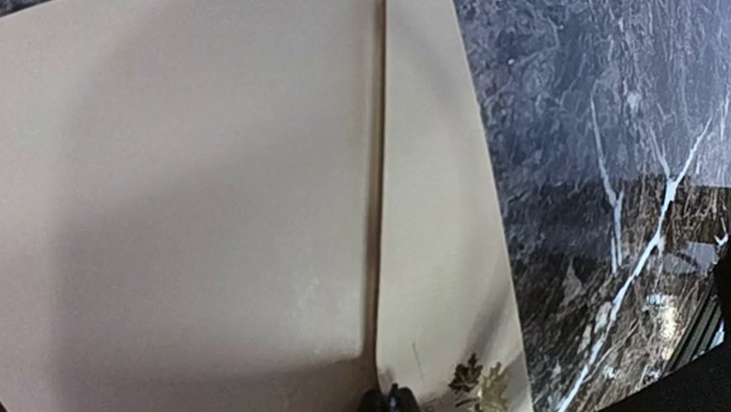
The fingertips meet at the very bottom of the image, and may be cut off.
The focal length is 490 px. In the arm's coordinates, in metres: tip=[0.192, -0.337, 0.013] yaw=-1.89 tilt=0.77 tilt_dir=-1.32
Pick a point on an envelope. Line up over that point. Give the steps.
Envelope: at (216, 212)
Going straight down, the gripper lands at: (375, 400)
Error right in the image ≈ -0.032 m
Error up in the image ≈ 0.045 m
Image right, in the arm's axes = (cos(yaw), sin(yaw)) = (cos(-1.89), sin(-1.89)) = (-0.314, -0.949)
Image up, in the arm's axes = (-sin(yaw), cos(yaw)) = (0.949, -0.314)
Move = error right · image right + error up · image up = -0.032 · (-0.314, -0.949) + 0.045 · (0.949, -0.314) = (0.053, 0.016) m
New position = tip + move = (0.192, -0.337) + (0.053, 0.016) = (0.245, -0.321) m
Distance to move = √(0.053² + 0.016²) = 0.055 m
Lined up already (within 0.02 m)? 0.055 ≥ 0.02, so no
